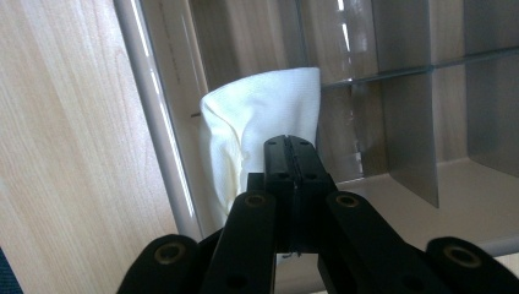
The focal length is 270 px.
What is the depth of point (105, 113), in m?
0.173
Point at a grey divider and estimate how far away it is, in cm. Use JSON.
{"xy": [492, 85], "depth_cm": 16.6}
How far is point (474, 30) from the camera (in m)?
0.171
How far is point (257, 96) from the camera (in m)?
0.105
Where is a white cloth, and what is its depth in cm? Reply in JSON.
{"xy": [262, 107], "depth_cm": 10.6}
